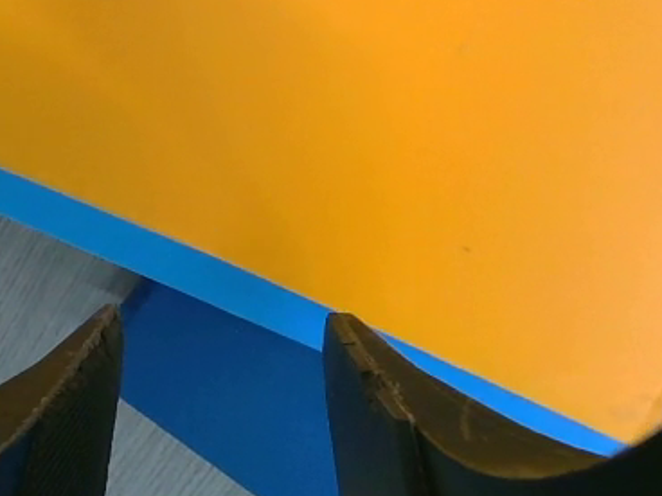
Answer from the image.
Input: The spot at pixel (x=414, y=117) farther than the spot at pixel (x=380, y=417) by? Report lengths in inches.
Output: 2.6
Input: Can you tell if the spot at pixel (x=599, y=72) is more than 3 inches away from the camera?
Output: Yes.
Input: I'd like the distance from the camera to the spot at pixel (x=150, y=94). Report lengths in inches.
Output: 6.7
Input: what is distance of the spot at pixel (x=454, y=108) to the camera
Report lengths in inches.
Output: 6.4
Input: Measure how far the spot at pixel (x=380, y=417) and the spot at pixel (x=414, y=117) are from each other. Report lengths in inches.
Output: 3.4
